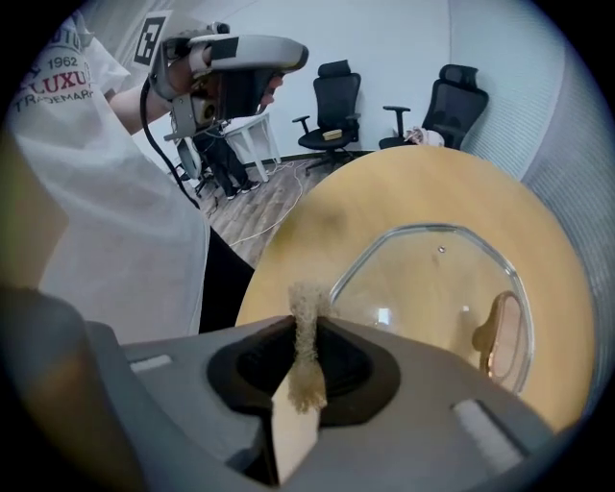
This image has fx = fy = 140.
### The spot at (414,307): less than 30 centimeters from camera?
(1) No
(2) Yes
2

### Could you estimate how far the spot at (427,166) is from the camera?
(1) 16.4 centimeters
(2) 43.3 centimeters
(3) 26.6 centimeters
3

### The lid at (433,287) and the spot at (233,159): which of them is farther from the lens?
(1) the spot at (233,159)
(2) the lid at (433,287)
1

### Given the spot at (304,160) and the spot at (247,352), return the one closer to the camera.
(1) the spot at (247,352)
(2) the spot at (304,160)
1

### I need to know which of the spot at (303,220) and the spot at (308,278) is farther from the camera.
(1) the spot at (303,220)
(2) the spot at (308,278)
1

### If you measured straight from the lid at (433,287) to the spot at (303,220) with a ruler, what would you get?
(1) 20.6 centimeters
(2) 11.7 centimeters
1

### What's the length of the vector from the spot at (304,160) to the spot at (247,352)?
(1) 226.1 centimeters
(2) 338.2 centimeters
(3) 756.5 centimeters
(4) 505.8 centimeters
1

